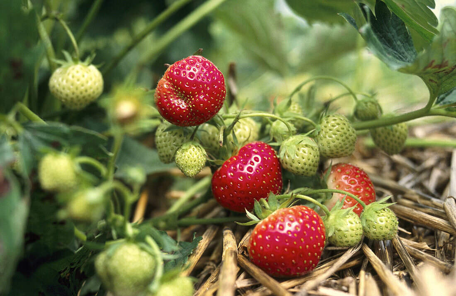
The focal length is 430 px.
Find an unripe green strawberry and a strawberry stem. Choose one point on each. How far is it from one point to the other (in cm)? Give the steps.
Unripe green strawberry: pixel (76, 85), depth ~ 21.3 cm
Strawberry stem: pixel (263, 115), depth ~ 20.8 cm
Gap across the image ~ 9.2 cm
Depth gap = 21.3 - 20.8 = 0.5 cm
Straight-line distance = sqrt(gap across the image**2 + depth gap**2) = sqrt(9.2**2 + 0.5**2) = 9.2 cm
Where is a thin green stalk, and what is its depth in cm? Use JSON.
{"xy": [211, 221], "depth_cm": 22.4}
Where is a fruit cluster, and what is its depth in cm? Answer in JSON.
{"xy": [268, 165], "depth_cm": 20.8}
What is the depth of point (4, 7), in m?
0.160
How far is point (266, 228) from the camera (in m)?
0.186
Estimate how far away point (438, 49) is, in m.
0.183
